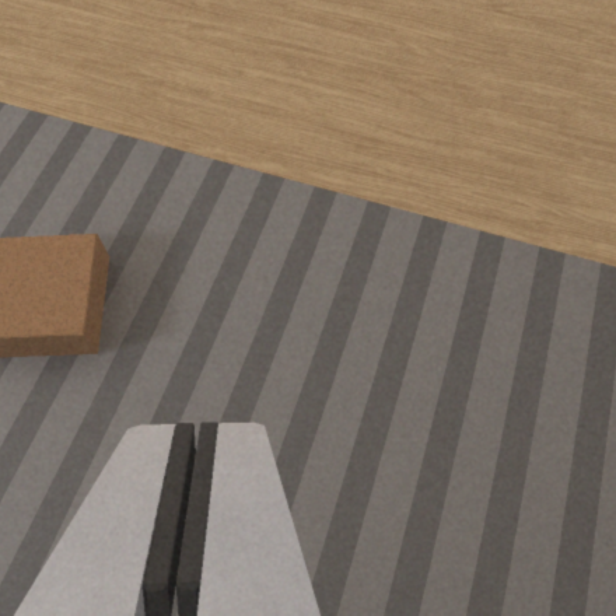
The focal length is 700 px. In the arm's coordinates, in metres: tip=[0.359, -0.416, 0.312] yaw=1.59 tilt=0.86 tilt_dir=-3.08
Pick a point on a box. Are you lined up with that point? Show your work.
Box: at (42, 296)
Going straight down, the gripper lands at: (289, 598)
Gap right in the picture ~ -0.144 m
Gap up in the picture ~ 0.166 m
Picture right, in the arm's axes = (cos(yaw), sin(yaw)) = (cos(1.59), sin(1.59)) = (-0.019, 1.000)
Picture up, in the arm's axes = (-sin(yaw), cos(yaw)) = (-1.000, -0.019)
Move = gap right * picture right + gap up * picture up = -0.144 * (-0.019, 1.000) + 0.166 * (-1.000, -0.019) = (-0.163, -0.147) m
New position = tip + move = (0.359, -0.416) + (-0.163, -0.147) = (0.196, -0.563) m
Distance to move = sqrt((-0.163)**2 + (-0.147)**2) = 0.219 m
Lined up (within 0.02 m)? 0.219 >= 0.02, so no
